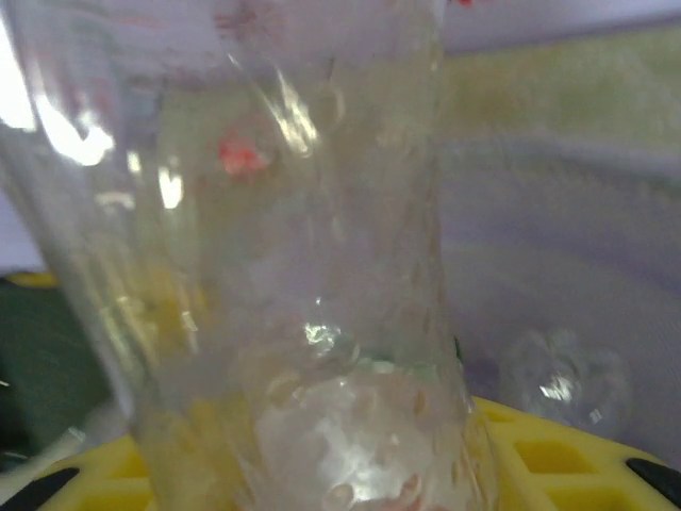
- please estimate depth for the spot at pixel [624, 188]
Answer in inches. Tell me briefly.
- The depth is 14.6 in.
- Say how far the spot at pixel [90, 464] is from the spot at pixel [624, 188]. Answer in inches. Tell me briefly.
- Estimated: 17.1 in.
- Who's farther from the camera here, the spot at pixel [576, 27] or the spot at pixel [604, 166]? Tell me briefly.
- The farther one is the spot at pixel [576, 27].
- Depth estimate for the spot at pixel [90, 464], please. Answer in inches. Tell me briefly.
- That's 2.7 in.
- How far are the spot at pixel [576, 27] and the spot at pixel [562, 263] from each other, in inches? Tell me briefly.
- The distance is about 11.0 in.
